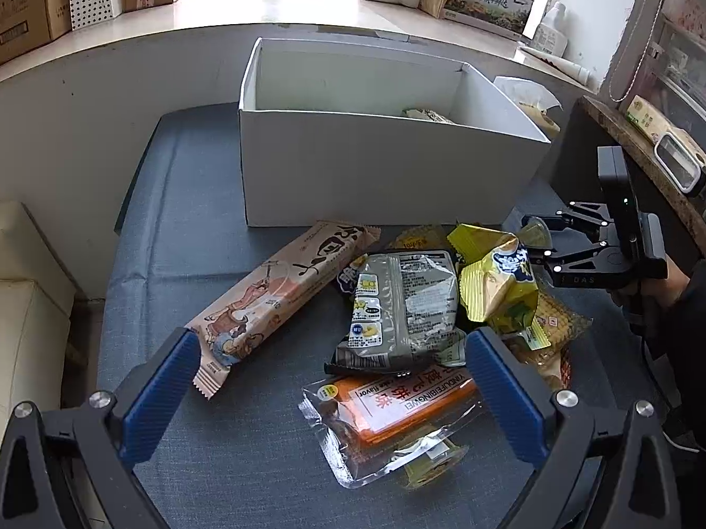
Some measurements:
To keep the grey packet near (404, 309) from colliding with the long beige biscuit packet near (278, 293), which sideways direction in the image should it not be moved, right or left?
1. left
2. right
1

Suppose I mirror this picture across its vertical axis. Would the yellow chip bag near (498, 282) then appear on the right or left?
1. right
2. left
2

If the long beige biscuit packet near (278, 293) tows the grey packet near (404, 309) behind it, which way is the pair heading in the image, left or right?
1. left
2. right
1

